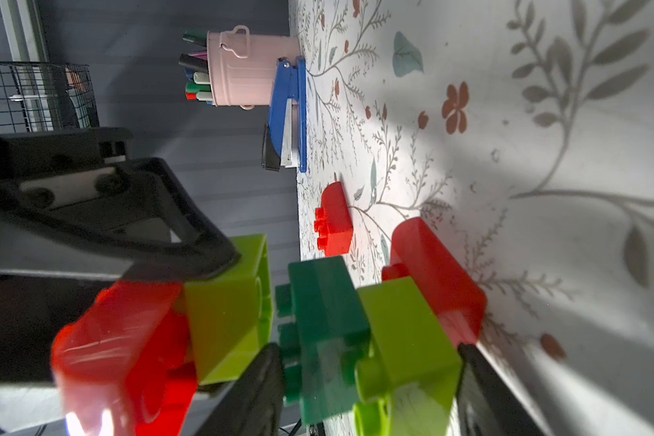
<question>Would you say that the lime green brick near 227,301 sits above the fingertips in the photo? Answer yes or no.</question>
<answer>yes</answer>
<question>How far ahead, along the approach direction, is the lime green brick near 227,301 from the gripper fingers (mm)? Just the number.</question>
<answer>6</answer>
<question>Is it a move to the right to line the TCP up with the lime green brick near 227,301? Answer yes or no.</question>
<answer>no</answer>
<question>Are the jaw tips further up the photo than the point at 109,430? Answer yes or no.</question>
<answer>yes</answer>
